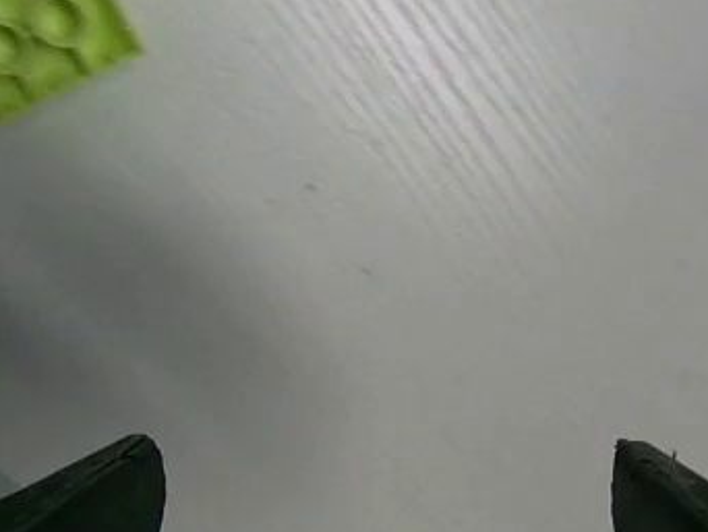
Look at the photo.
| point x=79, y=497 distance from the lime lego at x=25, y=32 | 14.6 cm |
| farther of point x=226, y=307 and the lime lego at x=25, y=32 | point x=226, y=307 |
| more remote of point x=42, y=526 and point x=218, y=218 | point x=218, y=218 |
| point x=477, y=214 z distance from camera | 28.3 cm |
